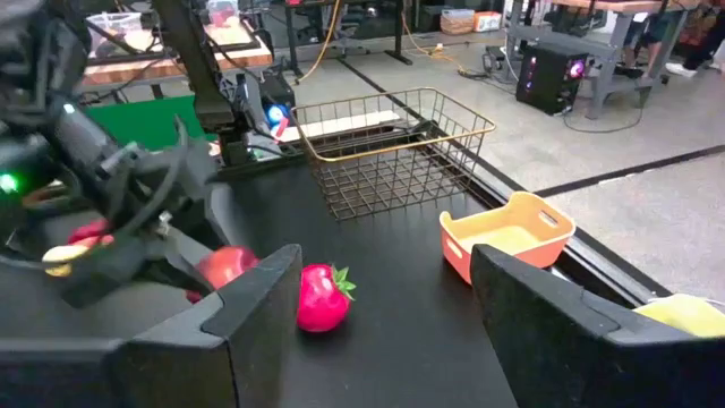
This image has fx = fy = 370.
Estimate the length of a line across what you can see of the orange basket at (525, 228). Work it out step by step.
Actual size: about 16.4 cm
Edge pixels: (443, 248), (572, 220)
Size in pixels = sqrt((572 - 443)^2 + (248 - 220)^2) = 132 px
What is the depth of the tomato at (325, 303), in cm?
38.1
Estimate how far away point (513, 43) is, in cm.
348.5
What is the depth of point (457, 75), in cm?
397.9
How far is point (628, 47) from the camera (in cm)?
297.1
